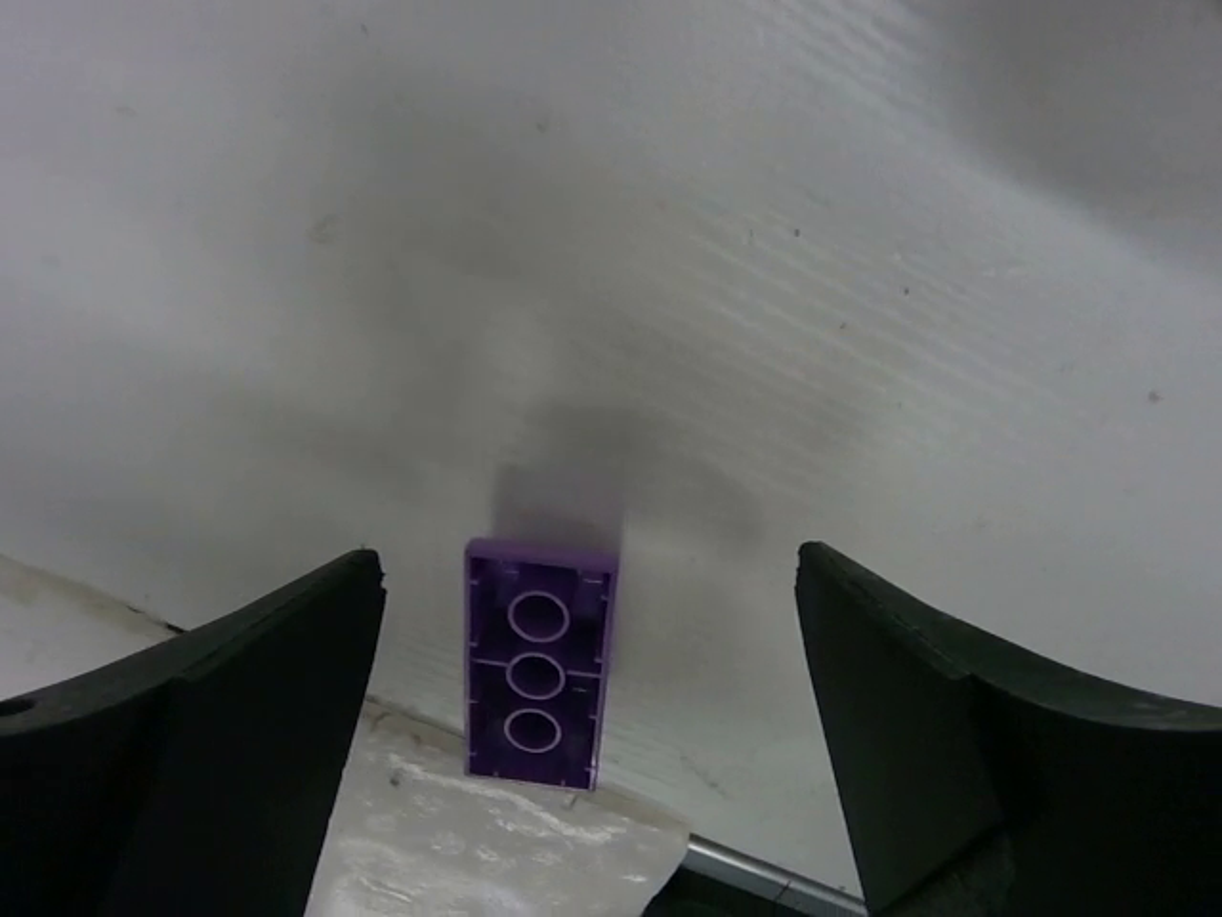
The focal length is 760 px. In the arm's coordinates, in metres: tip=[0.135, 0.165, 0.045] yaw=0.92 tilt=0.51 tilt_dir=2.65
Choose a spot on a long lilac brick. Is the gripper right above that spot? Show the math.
Long lilac brick: at (541, 602)
Going straight down, the gripper lands at: (591, 550)
Offset right in the picture ≈ -0.011 m
Offset up in the picture ≈ -0.013 m
Picture right, in the arm's axes = (cos(yaw), sin(yaw)) = (cos(0.92), sin(0.92)) = (0.606, 0.796)
Picture up, in the arm's axes = (-sin(yaw), cos(yaw)) = (-0.796, 0.606)
Move = offset right * picture right + offset up * picture up = -0.011 * (0.606, 0.796) + (-0.013) * (-0.796, 0.606) = (0.004, -0.017) m
Goal = tip + move = (0.135, 0.165) + (0.004, -0.017) = (0.139, 0.148) m
Distance to move = sqrt(0.004^2 + (-0.017)^2) = 0.017 m
Lined up (within 0.02 m)? 0.017 < 0.02, so yes
